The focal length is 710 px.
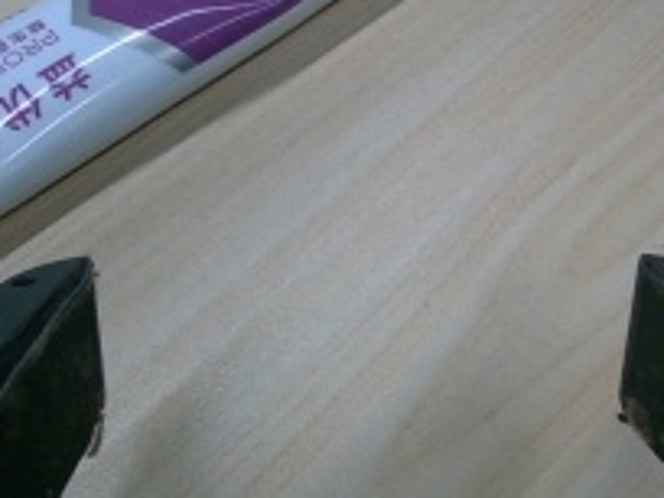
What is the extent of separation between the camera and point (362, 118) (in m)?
0.152

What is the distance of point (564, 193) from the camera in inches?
5.70

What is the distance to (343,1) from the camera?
16.9cm

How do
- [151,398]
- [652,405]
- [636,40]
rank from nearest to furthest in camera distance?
[652,405]
[151,398]
[636,40]

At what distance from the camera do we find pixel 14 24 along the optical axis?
14.0cm

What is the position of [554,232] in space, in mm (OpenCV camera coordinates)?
(44, -3, 140)

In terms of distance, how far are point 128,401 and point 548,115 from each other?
104 millimetres

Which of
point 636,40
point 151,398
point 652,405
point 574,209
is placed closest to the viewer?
point 652,405

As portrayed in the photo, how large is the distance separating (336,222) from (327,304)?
1.8 cm

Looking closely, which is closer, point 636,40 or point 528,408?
point 528,408

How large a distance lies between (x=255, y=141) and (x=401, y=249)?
3.9 centimetres

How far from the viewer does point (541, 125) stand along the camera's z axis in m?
0.153

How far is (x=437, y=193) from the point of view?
14.3 cm

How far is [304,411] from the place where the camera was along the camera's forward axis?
121 mm

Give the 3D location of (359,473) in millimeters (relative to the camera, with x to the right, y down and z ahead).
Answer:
(4, 37, 116)

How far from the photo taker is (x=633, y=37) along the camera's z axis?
0.167 m

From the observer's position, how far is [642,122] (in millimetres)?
155

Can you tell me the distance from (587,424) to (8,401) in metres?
0.094

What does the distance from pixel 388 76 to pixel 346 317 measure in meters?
0.059

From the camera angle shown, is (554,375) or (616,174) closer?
(554,375)

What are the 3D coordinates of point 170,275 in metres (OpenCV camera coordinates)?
(-0.030, 0.005, 0.132)

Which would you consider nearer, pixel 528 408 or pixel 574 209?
pixel 528 408

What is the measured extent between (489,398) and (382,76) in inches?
2.94
